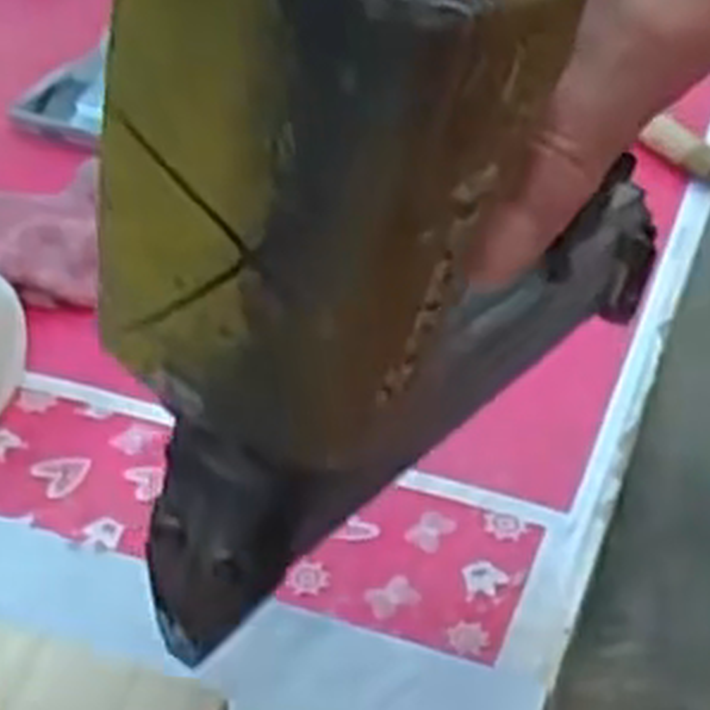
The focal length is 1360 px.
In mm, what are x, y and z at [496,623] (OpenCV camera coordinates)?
(49, 92, 475)

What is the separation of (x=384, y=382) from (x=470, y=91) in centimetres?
5.6

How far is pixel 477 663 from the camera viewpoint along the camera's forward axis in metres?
0.458

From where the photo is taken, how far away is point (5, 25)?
85.9cm

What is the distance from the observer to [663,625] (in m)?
1.390

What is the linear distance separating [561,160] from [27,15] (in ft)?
2.296

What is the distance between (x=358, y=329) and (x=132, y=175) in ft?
0.144

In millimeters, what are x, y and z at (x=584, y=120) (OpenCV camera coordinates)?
(43, -44, 253)

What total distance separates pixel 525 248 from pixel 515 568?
252 mm

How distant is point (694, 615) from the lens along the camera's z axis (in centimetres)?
140.1

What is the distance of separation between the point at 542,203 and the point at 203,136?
79mm

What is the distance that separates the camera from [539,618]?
47.5cm

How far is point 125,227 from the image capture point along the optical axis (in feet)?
0.737

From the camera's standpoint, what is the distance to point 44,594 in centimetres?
47.3

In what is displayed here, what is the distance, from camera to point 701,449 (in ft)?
5.119

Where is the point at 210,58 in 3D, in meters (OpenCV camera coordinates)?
(-0.021, -0.044, 0.199)

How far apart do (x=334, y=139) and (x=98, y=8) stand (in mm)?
727

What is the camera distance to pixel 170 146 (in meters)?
0.210
